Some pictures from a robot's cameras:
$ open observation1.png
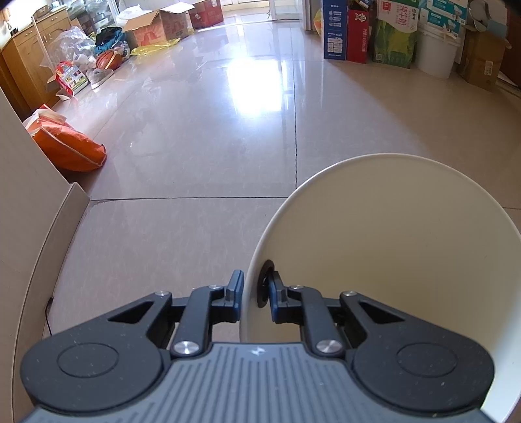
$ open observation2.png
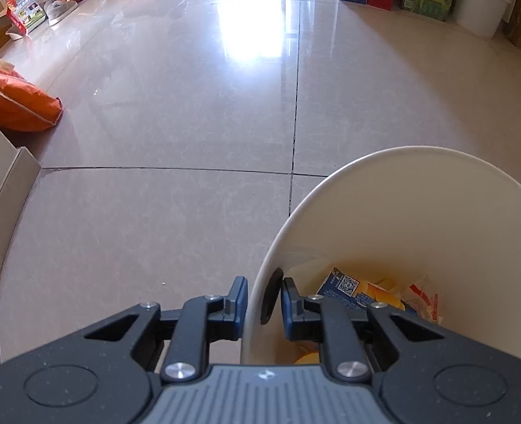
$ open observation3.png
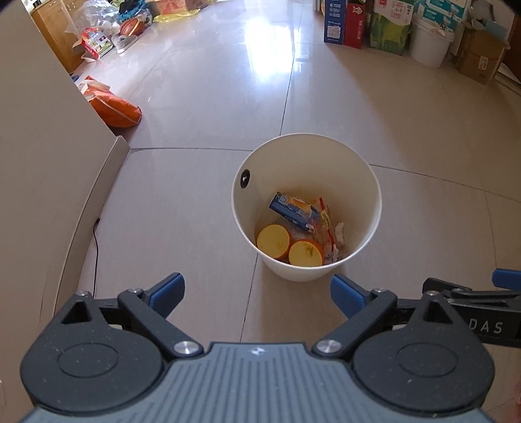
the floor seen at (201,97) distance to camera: 81.2 centimetres
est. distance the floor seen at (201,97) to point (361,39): 78.3 centimetres
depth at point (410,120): 69.8 centimetres
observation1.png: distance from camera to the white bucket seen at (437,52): 47.1 centimetres
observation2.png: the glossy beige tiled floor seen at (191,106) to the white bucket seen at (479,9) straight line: 99.6 centimetres
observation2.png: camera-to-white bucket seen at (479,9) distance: 53.6 centimetres
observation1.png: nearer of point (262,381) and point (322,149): point (262,381)
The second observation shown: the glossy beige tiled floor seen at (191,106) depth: 46.1 centimetres
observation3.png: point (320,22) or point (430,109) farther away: point (320,22)
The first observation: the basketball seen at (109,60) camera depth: 80.6 centimetres
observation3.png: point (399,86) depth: 77.5 centimetres
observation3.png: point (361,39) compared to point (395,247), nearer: point (395,247)
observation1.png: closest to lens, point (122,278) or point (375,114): point (122,278)
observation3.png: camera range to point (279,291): 53.1 centimetres
